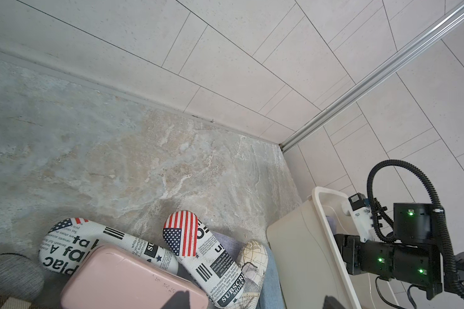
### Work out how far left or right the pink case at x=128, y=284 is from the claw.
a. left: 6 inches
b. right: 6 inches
a

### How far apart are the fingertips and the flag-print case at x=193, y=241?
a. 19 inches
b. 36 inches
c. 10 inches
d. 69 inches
c

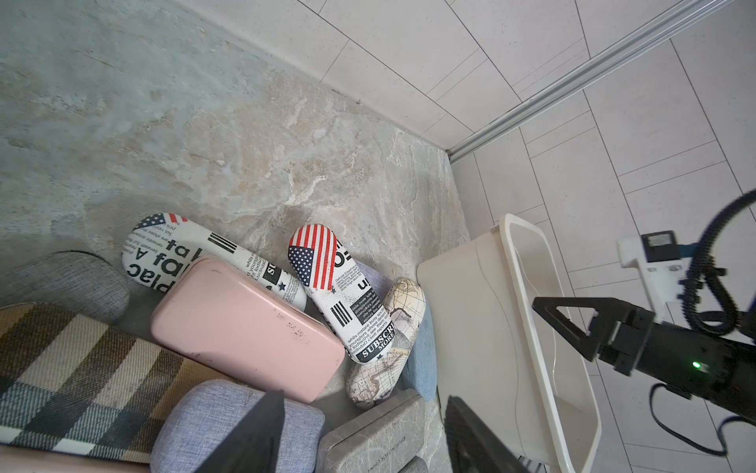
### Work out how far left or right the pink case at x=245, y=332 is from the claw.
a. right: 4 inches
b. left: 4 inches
b

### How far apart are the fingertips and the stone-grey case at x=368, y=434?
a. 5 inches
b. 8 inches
b

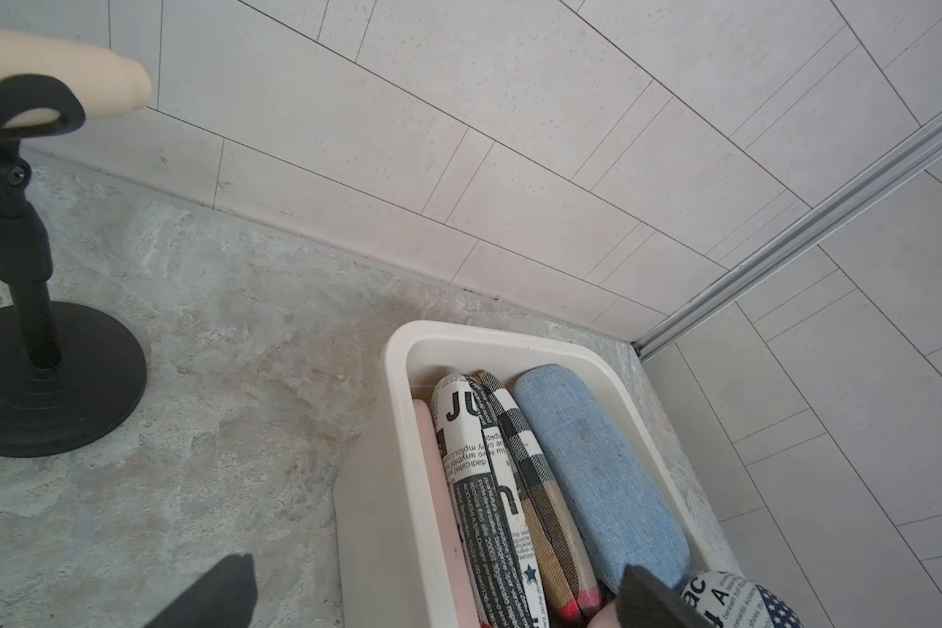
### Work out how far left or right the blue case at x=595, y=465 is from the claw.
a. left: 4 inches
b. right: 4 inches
b

